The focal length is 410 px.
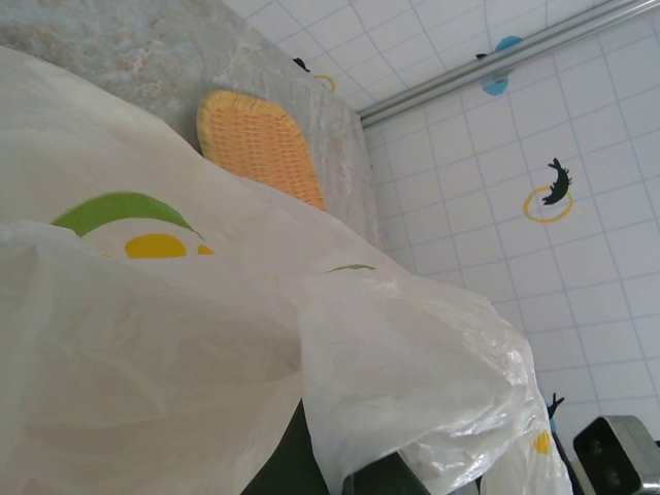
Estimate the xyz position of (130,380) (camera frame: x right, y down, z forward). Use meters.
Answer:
(-0.110, 0.073, 0.223)

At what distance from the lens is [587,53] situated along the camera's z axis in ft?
2.336

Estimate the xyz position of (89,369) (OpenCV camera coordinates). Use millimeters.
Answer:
(-129, 65, 216)

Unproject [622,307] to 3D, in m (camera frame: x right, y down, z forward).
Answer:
(0.492, 0.098, 0.670)

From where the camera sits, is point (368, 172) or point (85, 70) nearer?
point (85, 70)

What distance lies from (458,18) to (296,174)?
39.7 cm

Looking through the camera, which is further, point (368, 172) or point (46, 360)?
point (368, 172)

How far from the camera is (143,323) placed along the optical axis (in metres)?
0.225

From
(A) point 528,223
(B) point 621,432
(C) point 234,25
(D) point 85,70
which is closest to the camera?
(B) point 621,432

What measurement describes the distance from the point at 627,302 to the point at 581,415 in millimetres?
208

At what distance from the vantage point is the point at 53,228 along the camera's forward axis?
223 millimetres

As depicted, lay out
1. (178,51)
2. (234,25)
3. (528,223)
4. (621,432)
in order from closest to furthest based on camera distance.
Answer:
1. (621,432)
2. (178,51)
3. (234,25)
4. (528,223)

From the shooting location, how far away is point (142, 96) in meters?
0.347

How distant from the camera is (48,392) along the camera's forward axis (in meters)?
0.204

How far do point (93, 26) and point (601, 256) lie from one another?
2.549 feet

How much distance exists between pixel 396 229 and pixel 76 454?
28.68 inches

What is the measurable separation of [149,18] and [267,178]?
0.192m

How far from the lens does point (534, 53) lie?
0.732 m

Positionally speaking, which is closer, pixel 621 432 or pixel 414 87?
pixel 621 432

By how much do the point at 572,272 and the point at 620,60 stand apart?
1.226ft

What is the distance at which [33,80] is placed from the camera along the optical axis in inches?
9.96

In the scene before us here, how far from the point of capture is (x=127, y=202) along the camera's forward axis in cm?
25.4

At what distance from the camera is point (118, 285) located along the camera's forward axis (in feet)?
0.736
